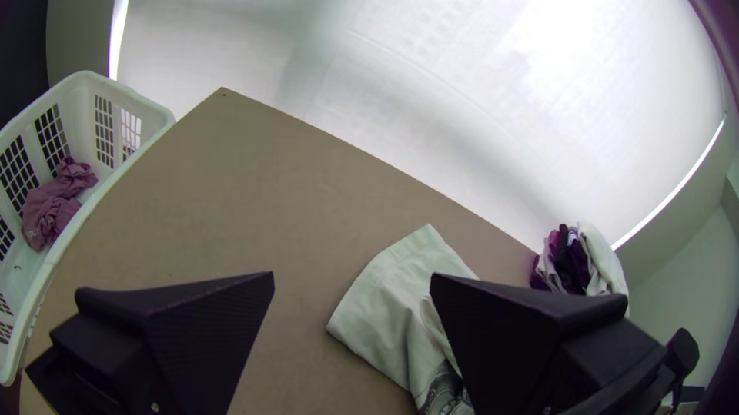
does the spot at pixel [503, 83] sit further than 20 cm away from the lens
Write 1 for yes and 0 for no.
1
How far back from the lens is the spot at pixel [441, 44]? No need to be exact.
approx. 41 cm
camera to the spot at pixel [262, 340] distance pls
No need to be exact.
approx. 25 cm
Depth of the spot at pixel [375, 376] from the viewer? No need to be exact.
approx. 28 cm
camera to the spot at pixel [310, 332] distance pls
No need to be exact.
approx. 28 cm
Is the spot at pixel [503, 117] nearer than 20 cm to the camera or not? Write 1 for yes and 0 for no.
0
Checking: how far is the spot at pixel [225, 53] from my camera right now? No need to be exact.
approx. 46 cm
